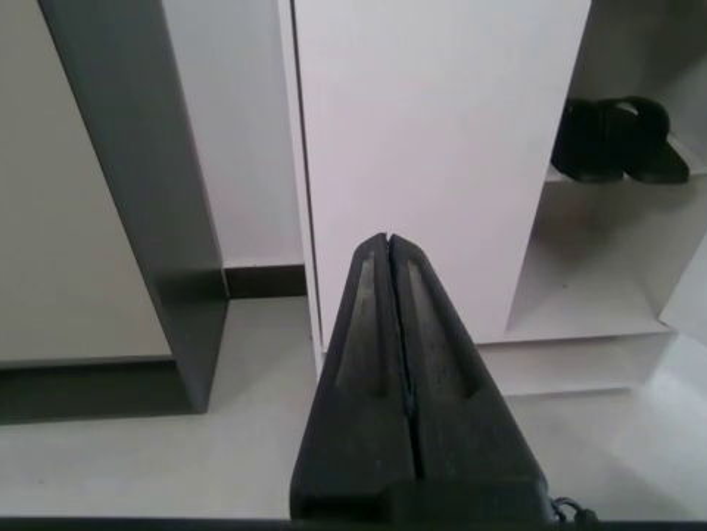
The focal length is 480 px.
Prompt: What's the camera's distance to the spot at pixel (567,70) in millimeters?
Response: The spot at pixel (567,70) sits about 402 mm away.

Prompt: distance camera the spot at pixel (249,34)
(in millimeters)
Response: Roughly 601 mm from the viewpoint.

Prompt: farther from camera: the spot at pixel (13,459) or the spot at pixel (525,56)?
Response: My answer is the spot at pixel (13,459).

Prompt: Tell me the distance between the camera and the spot at pixel (12,36). (in millimeters)
Response: Around 357 mm.

